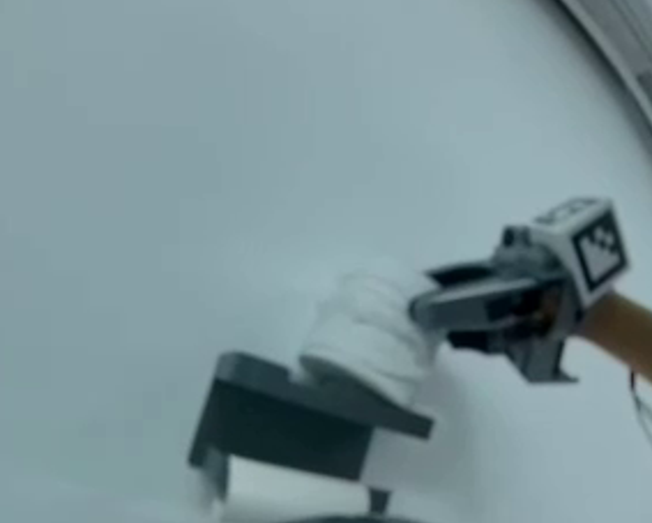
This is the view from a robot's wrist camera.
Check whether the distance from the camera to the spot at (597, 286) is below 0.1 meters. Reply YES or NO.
NO
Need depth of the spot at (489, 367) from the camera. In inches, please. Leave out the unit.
16.8
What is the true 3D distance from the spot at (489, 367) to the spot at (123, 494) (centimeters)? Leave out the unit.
44.8
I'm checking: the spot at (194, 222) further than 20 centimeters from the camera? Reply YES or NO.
YES
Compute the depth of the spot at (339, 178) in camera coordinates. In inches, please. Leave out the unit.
15.7
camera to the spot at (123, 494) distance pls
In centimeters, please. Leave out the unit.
22.1
